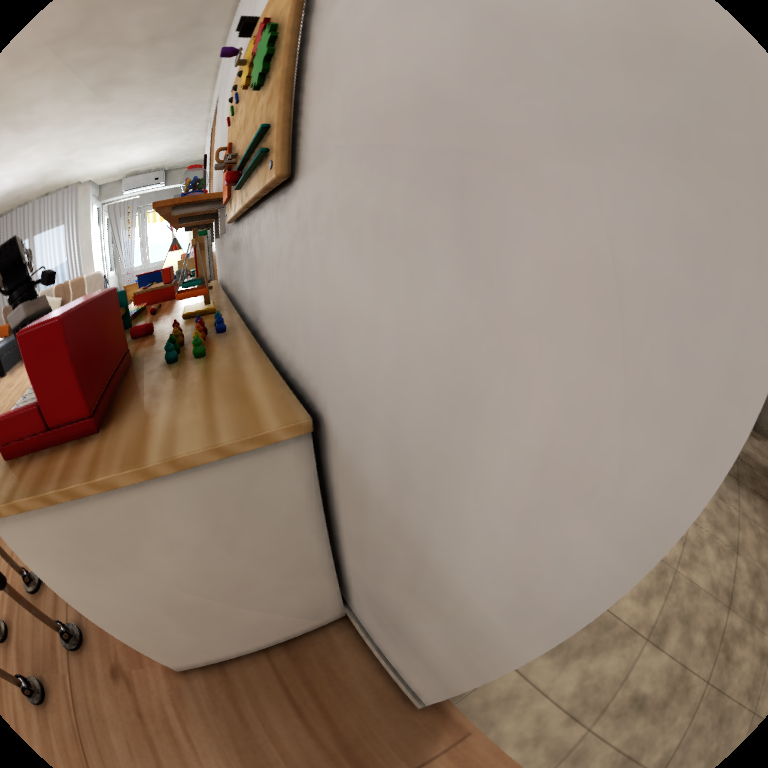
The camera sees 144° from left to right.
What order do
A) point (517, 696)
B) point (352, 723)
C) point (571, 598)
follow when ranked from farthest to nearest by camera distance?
point (517, 696) > point (352, 723) > point (571, 598)

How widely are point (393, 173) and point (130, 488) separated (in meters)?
0.382

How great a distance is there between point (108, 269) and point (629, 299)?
688.0cm

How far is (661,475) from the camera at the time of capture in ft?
0.221

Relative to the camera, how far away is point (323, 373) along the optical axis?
1.001 feet

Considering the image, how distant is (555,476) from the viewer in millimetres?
107

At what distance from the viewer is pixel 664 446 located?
6.6cm

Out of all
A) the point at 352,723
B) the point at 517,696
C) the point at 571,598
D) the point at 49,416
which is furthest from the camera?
the point at 517,696

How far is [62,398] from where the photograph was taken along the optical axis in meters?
0.226

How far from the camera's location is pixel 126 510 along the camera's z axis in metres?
0.245

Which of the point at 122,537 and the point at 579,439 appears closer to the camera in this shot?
the point at 579,439

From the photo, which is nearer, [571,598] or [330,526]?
[571,598]

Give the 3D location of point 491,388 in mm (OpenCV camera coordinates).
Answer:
(47, 2, 128)

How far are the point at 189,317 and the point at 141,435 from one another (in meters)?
0.609

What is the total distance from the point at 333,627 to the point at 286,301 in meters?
0.763

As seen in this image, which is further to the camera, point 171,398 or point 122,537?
point 171,398

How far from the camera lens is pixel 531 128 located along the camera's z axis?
7.3cm

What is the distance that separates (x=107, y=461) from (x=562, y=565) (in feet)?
1.339

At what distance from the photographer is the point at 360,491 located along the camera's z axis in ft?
0.982

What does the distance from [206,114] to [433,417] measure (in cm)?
412.4

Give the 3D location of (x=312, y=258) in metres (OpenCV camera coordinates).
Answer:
(-0.067, -0.117, 0.264)

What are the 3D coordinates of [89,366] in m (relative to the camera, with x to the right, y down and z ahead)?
(-0.396, -0.024, 0.275)

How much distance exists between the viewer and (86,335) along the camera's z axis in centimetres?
27.3
